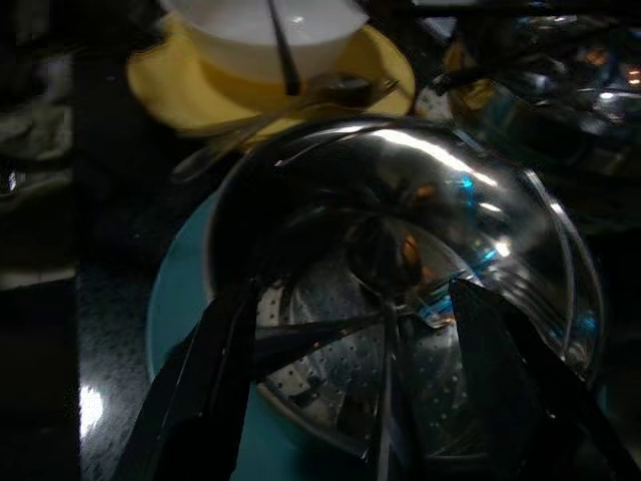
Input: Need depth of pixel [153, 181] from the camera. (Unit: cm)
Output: around 24.3 centimetres
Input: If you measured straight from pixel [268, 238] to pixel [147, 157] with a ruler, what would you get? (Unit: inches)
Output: around 4.9 inches
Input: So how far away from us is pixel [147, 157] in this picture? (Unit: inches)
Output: around 10.0 inches
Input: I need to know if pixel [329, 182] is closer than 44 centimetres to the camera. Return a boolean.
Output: true
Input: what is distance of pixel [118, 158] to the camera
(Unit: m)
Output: around 0.252 metres
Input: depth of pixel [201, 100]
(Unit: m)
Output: around 0.280 metres
